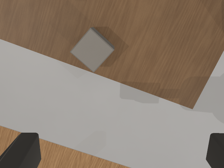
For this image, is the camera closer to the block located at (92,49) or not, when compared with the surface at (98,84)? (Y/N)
Y
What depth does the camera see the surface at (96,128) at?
Its depth is about 25.0 cm.
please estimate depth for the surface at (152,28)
Close to 21.6 cm.
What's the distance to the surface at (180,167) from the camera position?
About 26.5 cm.
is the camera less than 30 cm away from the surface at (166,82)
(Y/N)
Y
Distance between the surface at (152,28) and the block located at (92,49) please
That's roughly 6.9 cm.
